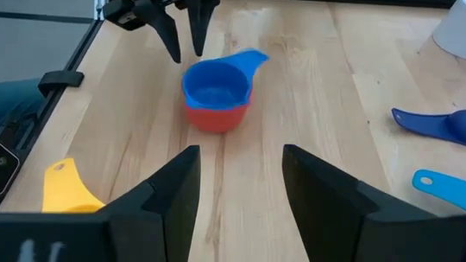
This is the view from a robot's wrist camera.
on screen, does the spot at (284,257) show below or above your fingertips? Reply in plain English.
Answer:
The spot at (284,257) appears below the fingertips in the camera image.
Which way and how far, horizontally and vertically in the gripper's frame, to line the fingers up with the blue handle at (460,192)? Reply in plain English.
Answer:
The alignment correction needed for the blue handle at (460,192) in the end effector's frame is 234 mm to the right and 118 mm down.
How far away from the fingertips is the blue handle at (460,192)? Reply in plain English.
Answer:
Measured from the fingertips, the blue handle at (460,192) is 293 mm away.
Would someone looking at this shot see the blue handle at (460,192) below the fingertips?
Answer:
Yes.
